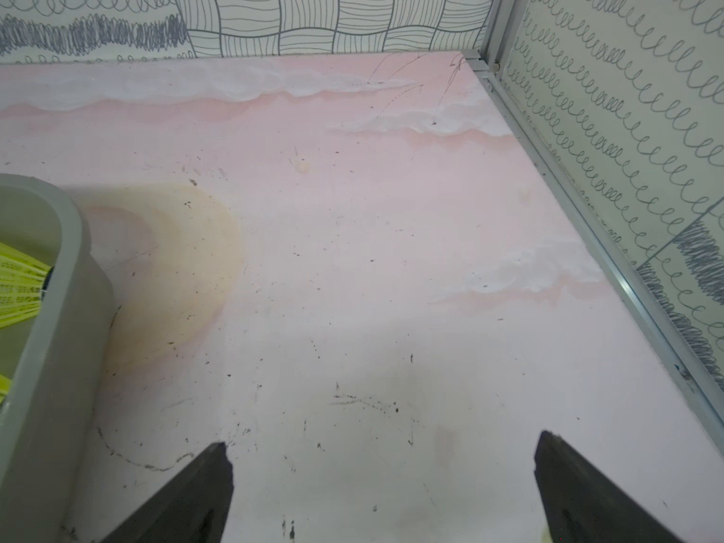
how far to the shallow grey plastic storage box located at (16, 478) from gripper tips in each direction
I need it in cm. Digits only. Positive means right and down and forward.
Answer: [-12.8, 2.0, 0.6]
